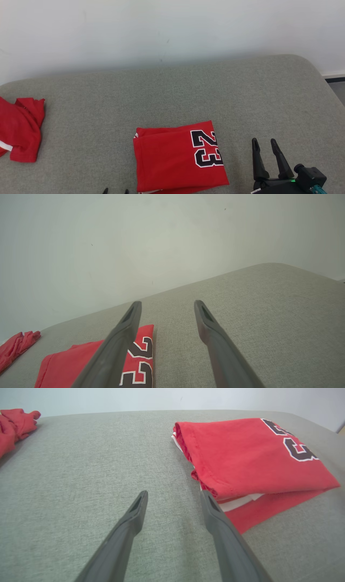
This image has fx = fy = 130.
Q1. From the camera, how far is the point at (x=80, y=242)?
a) 11.2 in
b) 22.2 in
c) 44.0 in
d) 87.3 in
A1. b

Q2. How far is the point at (x=80, y=242) away from the point at (x=235, y=236)?
a) 52.4 in
b) 26.2 in
A2. b

Q3. Looking at this photo, is the point at (x=199, y=369) or the point at (x=206, y=262) farther from where the picture was taken?
a) the point at (x=199, y=369)
b) the point at (x=206, y=262)
A3. b

Q4. Let me know the depth of the point at (x=265, y=347).
a) 7.3 in
b) 10.6 in
A4. a

